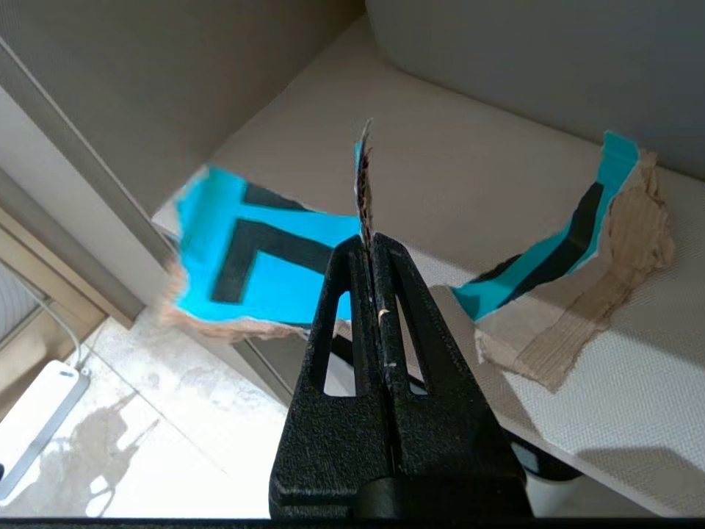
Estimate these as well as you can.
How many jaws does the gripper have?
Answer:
Two jaws.
Check whether pixel [313, 185] lies at a greater depth than the white power strip at [40, 411]. Write 1 for yes and 0 for no.
Answer:
0
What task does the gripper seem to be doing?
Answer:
It seems to be picking up torn pieces of cardboard.
From the camera, how far is pixel [156, 383]?
Answer:
Roughly 808 mm.
How far away does the teal-and-black cardboard scrap at [252, 257] sit from the point where this was shot?
Answer:
Estimated at 188 mm.
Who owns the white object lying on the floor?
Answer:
Can't tell from the photo.
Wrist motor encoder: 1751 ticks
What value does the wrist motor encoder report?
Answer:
The wrist motor encoder reports 1751 ticks.
